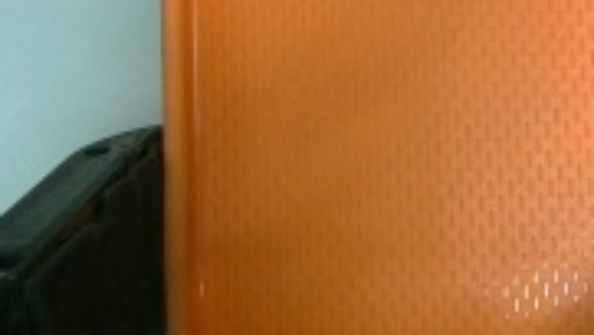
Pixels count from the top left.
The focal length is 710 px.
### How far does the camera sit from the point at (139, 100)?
Approximately 7.1 in

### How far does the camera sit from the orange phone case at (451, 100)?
Approximately 3.6 in

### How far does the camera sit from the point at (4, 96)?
Approximately 7.3 in

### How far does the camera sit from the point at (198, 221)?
Approximately 3.6 in

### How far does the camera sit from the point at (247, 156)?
Approximately 3.6 in

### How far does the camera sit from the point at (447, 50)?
Approximately 3.6 in

